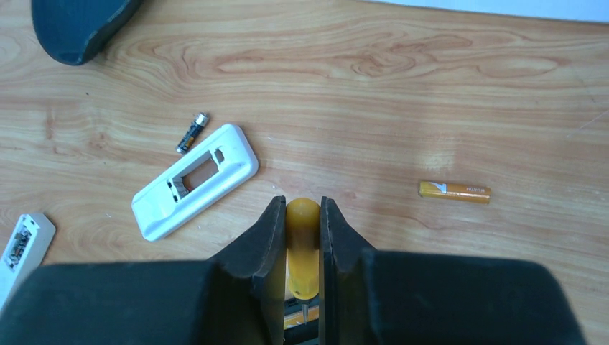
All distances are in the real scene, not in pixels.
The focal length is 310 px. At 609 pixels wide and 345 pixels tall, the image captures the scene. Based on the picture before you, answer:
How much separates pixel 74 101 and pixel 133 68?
94 millimetres

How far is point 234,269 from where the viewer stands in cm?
7.0

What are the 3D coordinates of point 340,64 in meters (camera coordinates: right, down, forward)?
(0.030, -0.083, 0.241)

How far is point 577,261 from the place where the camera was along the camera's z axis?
0.181 metres

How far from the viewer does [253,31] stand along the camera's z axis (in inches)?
10.66

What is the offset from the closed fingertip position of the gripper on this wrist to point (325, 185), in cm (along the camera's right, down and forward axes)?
(2.5, -0.6, 9.0)

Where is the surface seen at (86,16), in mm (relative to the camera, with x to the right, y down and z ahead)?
(-231, -166, 328)

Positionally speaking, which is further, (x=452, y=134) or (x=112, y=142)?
(x=112, y=142)

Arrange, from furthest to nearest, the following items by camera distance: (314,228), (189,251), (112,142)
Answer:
(112,142), (189,251), (314,228)

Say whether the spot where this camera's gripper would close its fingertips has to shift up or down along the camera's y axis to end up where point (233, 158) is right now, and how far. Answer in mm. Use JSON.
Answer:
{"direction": "up", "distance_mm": 28}

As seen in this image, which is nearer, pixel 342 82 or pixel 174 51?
pixel 342 82

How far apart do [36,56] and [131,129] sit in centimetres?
19.5

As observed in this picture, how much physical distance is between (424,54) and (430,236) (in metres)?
0.128

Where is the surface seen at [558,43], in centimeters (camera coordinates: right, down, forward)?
(16.1, -8.0, 19.1)

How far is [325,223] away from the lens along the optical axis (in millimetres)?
108

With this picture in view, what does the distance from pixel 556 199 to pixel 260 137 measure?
210 millimetres

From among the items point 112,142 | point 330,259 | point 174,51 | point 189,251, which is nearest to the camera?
point 330,259

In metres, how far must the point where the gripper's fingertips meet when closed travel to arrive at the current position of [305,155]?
0.102

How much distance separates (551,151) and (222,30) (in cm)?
27.3

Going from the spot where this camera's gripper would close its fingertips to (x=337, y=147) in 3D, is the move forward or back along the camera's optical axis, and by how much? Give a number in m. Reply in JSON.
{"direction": "forward", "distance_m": 0.088}

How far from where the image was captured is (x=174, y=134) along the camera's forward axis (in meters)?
0.295

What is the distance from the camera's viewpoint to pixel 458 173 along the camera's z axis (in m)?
0.207

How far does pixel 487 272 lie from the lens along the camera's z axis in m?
0.033

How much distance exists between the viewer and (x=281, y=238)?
3.82 inches

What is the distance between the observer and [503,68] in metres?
0.201

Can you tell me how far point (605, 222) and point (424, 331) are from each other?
222 mm

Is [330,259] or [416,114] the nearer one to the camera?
[330,259]
